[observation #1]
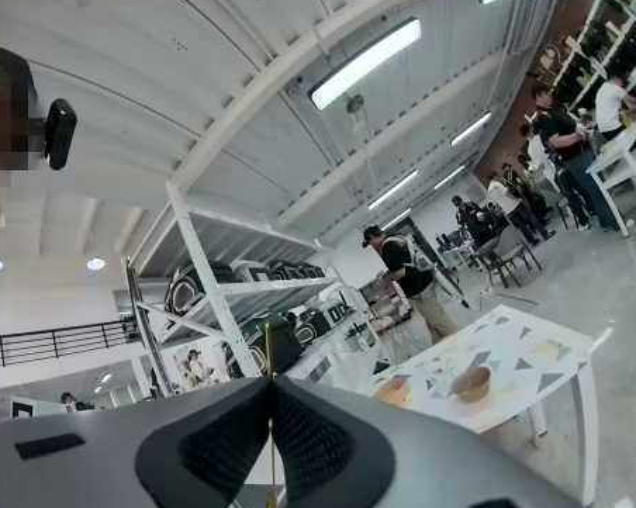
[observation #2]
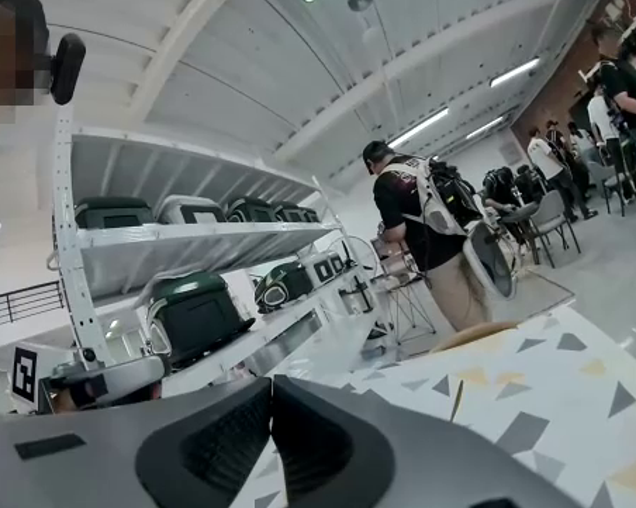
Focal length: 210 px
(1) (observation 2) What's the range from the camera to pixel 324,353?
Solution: Roughly 1.33 m.
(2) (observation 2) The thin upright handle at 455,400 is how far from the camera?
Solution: Roughly 0.36 m.
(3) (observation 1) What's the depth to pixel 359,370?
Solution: Roughly 1.66 m.
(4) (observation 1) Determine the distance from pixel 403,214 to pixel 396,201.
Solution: Roughly 0.37 m.
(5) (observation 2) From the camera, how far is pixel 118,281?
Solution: Roughly 0.64 m.
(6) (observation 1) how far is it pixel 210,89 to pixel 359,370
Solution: Roughly 2.57 m.
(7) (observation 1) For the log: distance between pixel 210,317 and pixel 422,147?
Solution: Roughly 5.01 m.
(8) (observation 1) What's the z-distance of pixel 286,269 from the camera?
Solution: Roughly 1.52 m.
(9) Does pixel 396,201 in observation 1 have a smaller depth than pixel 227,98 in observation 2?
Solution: Nope.
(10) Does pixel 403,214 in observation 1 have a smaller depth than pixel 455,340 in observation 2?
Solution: Nope.
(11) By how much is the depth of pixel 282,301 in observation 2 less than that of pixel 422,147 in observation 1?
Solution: 3.02 m.
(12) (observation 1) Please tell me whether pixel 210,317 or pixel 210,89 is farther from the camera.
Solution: Pixel 210,89.
